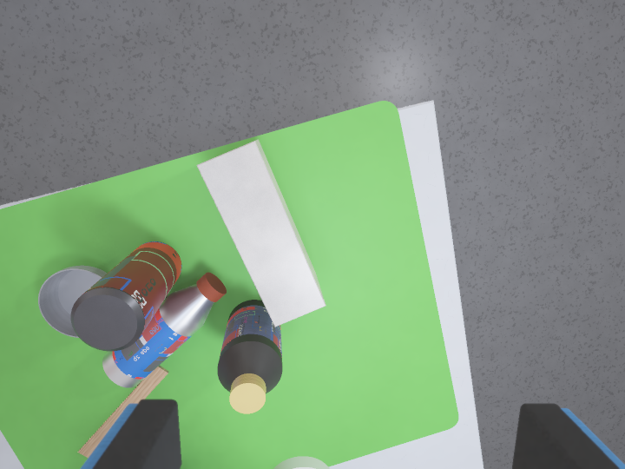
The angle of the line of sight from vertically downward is 16 degrees.
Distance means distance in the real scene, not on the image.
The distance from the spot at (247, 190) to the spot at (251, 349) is 14.3 cm.
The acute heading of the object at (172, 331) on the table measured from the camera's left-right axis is 42 degrees.
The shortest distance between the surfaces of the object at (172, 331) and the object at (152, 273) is 0.5 cm.
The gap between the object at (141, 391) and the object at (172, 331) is 1.1 cm.
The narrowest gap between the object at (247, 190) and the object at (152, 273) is 7.7 cm.
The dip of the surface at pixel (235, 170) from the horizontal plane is 0 degrees.
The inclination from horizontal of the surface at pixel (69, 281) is 0 degrees.
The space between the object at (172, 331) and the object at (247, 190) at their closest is 4.4 cm.
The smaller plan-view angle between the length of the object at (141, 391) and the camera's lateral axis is 47 degrees.
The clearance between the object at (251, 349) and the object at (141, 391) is 8.6 cm.
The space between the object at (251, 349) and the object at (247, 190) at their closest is 1.8 cm.
